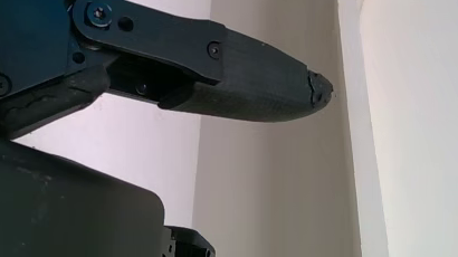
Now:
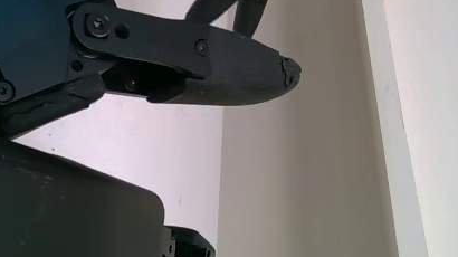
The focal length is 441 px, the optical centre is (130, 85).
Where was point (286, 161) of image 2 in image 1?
[260, 168]
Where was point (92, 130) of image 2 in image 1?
[72, 131]
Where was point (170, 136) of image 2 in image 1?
[148, 140]
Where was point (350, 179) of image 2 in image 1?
[320, 188]
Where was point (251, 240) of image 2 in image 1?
[224, 245]
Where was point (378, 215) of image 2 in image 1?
[345, 223]
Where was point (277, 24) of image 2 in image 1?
[257, 35]
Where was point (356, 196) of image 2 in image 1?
[326, 204]
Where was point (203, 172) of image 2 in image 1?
[179, 176]
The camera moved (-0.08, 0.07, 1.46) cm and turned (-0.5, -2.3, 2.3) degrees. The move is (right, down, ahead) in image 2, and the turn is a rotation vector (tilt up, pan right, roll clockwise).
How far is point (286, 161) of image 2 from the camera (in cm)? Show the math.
Match in image 1: (260, 168)
Lens distortion: small
With the camera's turn undone = (260, 168) rotated by (0.5, 2.3, -2.3) degrees = (282, 159)
Shift in x = 282 − 286 = -4 px, too small to triangulate
Estimated depth ≈ 77.5 cm
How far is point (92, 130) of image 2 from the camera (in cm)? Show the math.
Match in image 1: (72, 131)
Lens distortion: small
With the camera's turn undone = (72, 131) rotated by (0.5, 2.3, -2.3) degrees = (92, 129)
Shift in y = 129 − 130 = -1 px, too small to triangulate
Estimated depth ≈ 36.5 cm
